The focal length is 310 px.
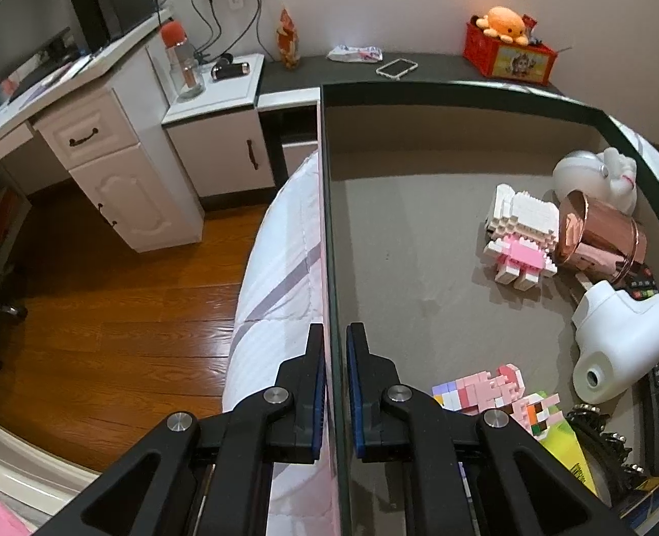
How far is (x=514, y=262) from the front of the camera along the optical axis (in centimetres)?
13.6

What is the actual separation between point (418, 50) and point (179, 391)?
144.9 centimetres

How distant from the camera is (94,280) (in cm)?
101.4

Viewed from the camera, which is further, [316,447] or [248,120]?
[248,120]

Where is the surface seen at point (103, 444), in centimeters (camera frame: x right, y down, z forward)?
(-73.0, 58.6, 69.8)

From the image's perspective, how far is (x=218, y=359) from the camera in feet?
2.796

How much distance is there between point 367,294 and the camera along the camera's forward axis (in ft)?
0.499

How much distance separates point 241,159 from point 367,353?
3.163 ft

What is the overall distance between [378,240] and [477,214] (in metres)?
0.065

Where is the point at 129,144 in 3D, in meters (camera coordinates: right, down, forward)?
(-0.523, -0.312, 0.648)

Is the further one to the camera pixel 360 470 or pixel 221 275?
pixel 221 275

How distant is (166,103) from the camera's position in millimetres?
782

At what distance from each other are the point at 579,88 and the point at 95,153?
204.6 centimetres

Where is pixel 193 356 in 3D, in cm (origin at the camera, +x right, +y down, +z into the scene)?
(-40.7, 26.8, 85.7)

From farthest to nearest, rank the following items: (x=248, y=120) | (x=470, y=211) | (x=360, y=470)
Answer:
(x=248, y=120) > (x=470, y=211) > (x=360, y=470)

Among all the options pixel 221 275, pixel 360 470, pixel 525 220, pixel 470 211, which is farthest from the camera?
pixel 221 275

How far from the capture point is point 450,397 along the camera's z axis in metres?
0.102

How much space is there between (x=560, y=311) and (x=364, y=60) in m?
1.064

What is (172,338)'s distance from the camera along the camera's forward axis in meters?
0.888

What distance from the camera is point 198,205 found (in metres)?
1.060

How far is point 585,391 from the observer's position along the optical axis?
10.3 centimetres

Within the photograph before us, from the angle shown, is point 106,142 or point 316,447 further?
point 106,142

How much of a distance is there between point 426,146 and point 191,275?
3.184 ft
